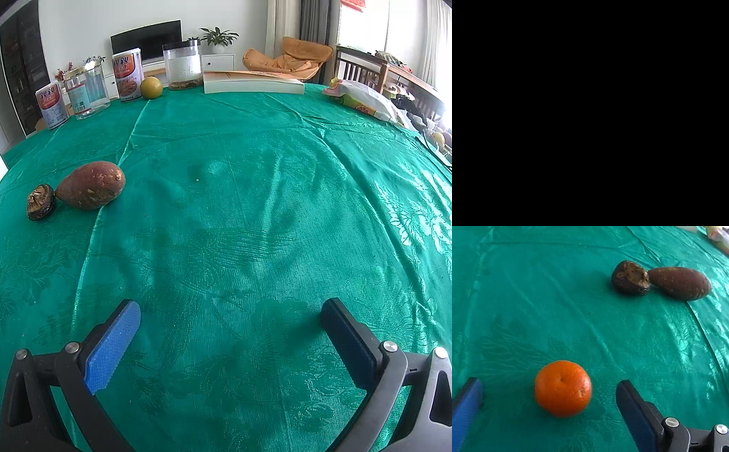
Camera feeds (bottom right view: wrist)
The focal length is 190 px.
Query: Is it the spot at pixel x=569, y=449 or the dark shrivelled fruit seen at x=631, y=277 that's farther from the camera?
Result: the dark shrivelled fruit seen at x=631, y=277
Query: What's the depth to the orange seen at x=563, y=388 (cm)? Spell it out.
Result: ten centimetres
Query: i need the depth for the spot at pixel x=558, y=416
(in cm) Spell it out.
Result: ten centimetres
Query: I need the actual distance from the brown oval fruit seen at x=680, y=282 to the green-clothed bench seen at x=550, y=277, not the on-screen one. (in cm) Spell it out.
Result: fourteen centimetres
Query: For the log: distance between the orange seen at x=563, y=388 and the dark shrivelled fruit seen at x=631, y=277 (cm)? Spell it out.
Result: thirteen centimetres
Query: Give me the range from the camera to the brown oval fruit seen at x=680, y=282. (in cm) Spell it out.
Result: twenty centimetres
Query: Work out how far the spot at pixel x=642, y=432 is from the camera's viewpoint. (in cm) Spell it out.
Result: eight centimetres
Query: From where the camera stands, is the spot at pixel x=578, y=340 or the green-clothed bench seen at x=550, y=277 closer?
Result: the spot at pixel x=578, y=340
